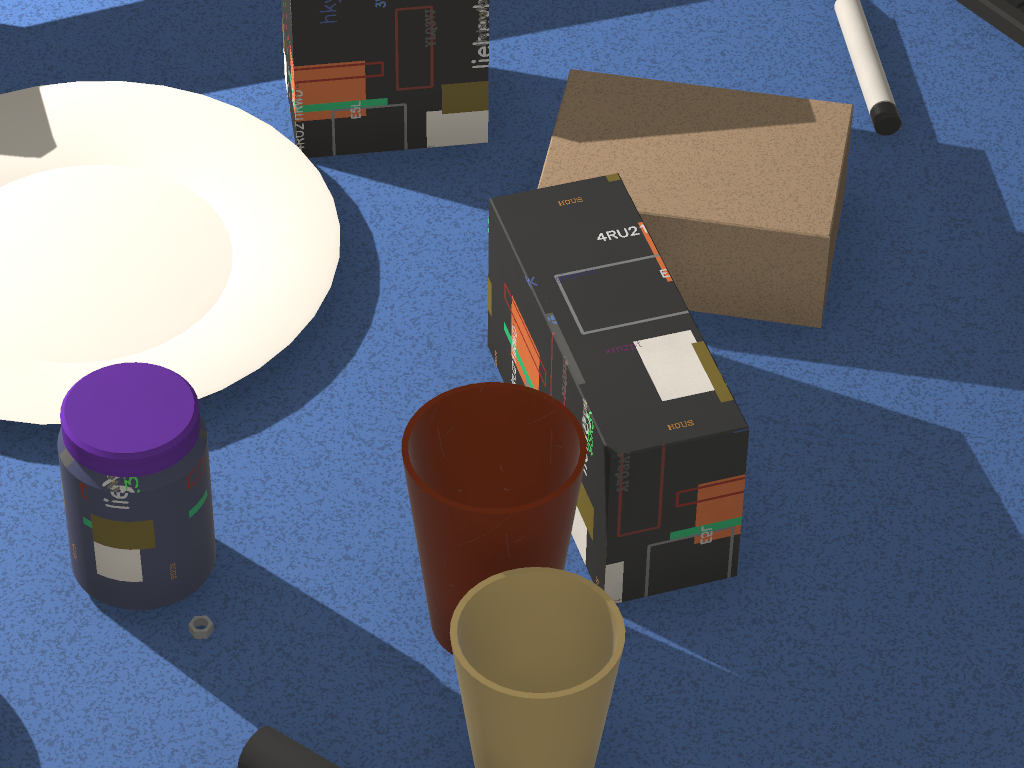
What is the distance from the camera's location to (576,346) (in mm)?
1509

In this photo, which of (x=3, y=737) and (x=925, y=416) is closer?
(x=3, y=737)

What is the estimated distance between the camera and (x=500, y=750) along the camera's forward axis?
1.41 meters

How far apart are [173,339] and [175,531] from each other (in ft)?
0.59

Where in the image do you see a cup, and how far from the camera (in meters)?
(536,654), 1.451 meters

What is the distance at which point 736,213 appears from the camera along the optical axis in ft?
5.35

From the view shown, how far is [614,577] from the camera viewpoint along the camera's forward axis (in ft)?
4.97

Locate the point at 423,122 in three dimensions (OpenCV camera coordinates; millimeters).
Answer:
(-46, -137, 1746)

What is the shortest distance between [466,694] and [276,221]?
0.38m

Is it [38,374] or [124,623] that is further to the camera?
[38,374]

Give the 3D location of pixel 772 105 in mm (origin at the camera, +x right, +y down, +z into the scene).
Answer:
(132, -141, 1691)

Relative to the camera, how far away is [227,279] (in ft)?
5.50

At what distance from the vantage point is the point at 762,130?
1677 mm

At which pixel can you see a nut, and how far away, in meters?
[201, 622], 1.515 meters

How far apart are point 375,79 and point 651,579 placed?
0.34 m

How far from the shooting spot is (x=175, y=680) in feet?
4.90

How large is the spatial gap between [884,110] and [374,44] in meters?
0.27

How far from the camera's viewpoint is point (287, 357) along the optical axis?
1.64 m

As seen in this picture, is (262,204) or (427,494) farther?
(262,204)
